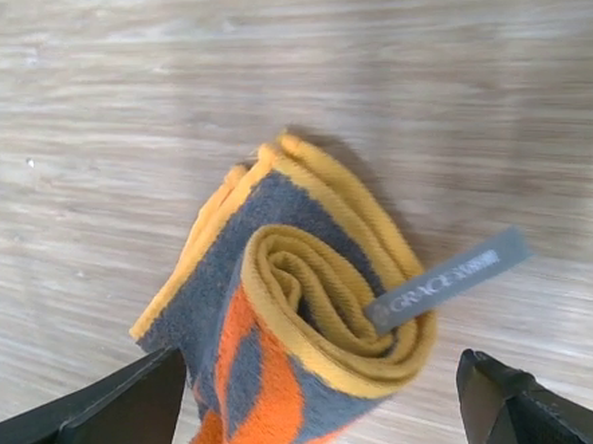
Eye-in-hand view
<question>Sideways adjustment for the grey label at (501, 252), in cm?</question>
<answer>5.5 cm right</answer>
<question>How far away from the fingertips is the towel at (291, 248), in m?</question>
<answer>About 0.044 m</answer>
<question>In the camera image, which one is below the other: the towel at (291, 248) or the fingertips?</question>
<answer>The fingertips</answer>
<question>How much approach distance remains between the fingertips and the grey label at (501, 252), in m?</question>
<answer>About 0.030 m</answer>
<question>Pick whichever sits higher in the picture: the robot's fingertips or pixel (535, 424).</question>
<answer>The robot's fingertips</answer>
